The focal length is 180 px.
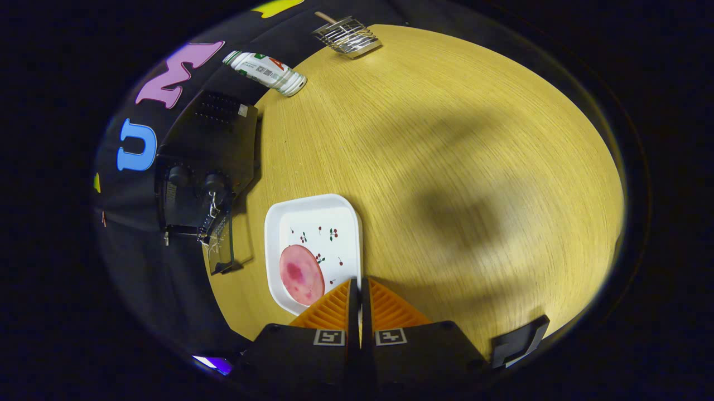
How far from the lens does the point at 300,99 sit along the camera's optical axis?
26.0 centimetres

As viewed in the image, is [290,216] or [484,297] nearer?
[484,297]

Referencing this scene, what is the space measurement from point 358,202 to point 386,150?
6.3 centimetres

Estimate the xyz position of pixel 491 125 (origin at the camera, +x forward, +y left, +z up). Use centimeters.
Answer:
(11.5, -11.5, 8.4)

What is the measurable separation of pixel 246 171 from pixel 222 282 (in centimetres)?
39.9

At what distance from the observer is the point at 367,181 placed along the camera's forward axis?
6.71 inches

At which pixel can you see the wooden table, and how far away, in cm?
(446,139), 13.7 cm

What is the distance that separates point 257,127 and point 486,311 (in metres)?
0.510

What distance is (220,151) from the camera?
0.213 metres

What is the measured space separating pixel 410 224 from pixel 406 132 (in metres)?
0.099

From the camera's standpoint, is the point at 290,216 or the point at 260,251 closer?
the point at 290,216

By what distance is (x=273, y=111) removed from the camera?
31.0 centimetres

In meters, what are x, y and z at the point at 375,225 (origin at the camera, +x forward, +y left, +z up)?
(0.161, -0.012, -0.018)

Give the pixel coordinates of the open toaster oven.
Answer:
[203, 167]

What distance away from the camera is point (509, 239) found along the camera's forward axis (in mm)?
104

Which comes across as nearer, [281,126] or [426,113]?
[426,113]

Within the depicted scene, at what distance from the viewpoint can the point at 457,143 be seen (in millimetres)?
132

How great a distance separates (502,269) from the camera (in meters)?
0.102

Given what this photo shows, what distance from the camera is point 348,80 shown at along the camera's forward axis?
209 millimetres

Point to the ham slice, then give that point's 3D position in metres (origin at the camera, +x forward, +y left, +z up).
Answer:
(301, 274), at (0.188, 0.069, -0.088)

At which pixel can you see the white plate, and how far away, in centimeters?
(334, 214), 18.0 centimeters
